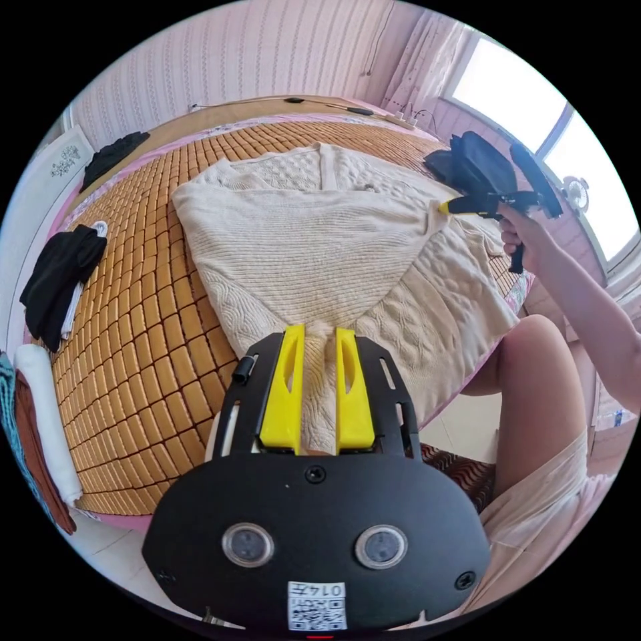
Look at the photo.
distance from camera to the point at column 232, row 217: 0.203 metres
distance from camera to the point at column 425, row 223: 0.270 metres
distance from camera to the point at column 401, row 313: 0.197 metres
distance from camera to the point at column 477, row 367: 0.221 metres
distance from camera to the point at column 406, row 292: 0.206 metres
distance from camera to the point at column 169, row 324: 0.165 metres
